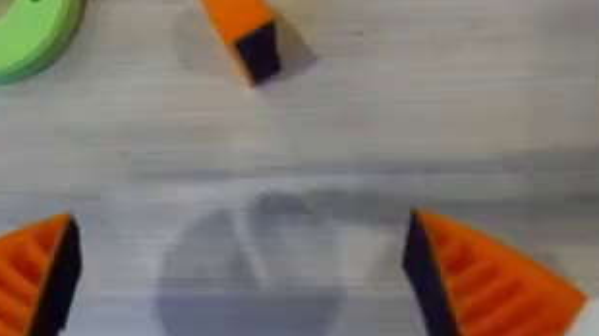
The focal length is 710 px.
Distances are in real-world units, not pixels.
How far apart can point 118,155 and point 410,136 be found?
0.466 feet

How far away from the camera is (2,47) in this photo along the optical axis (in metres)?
0.326

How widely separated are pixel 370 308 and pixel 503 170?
9.0 centimetres

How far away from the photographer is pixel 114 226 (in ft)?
1.121

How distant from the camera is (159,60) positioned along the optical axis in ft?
1.134

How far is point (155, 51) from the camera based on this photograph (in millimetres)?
346

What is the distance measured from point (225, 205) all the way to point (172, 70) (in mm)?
72

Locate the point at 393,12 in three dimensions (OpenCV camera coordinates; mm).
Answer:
(44, -75, 346)

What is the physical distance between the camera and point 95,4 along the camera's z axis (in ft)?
1.139

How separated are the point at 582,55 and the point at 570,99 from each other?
2.2 centimetres

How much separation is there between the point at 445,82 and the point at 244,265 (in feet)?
0.426

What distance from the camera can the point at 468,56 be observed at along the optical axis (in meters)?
0.345

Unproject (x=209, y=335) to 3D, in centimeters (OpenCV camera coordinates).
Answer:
(-4.4, 8.1, 33.9)

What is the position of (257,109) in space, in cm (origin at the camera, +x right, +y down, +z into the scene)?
(-2.1, -2.9, 34.4)

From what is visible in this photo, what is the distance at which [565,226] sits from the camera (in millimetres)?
341

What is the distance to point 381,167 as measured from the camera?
1.125 feet

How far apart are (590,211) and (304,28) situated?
6.25 inches

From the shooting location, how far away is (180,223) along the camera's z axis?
1.121 feet
